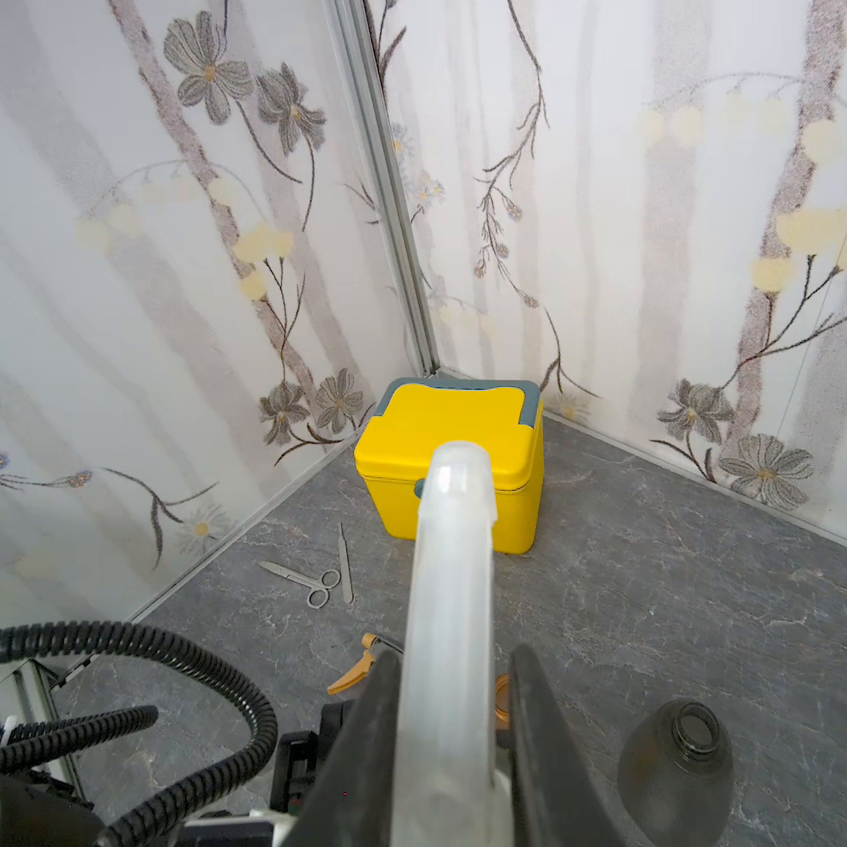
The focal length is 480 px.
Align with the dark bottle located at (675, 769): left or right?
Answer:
From what I can see, right.
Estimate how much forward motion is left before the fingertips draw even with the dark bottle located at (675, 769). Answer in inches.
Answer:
The dark bottle located at (675, 769): 5.1 in.
